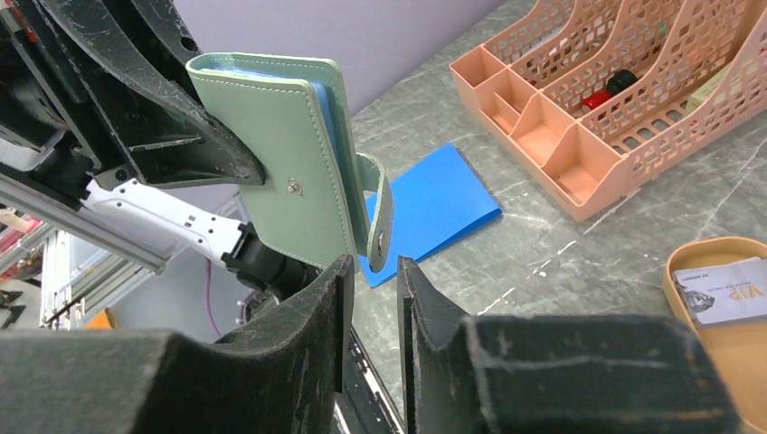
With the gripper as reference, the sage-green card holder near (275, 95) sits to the left.
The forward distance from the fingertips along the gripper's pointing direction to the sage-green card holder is 5.4 centimeters.
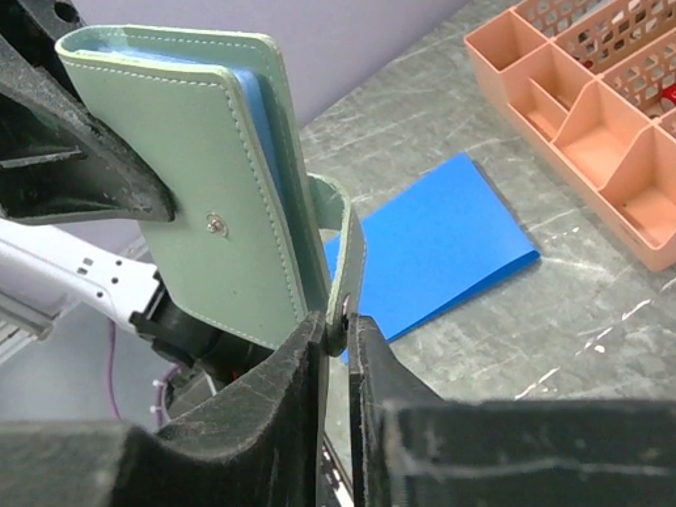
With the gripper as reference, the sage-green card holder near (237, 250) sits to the left.
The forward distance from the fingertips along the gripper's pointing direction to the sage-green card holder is 3.2 centimeters.
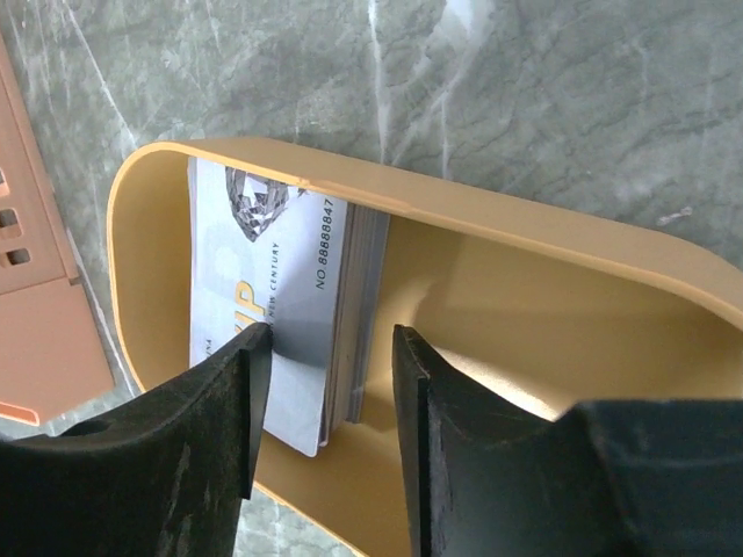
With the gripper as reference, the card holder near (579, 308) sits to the right.
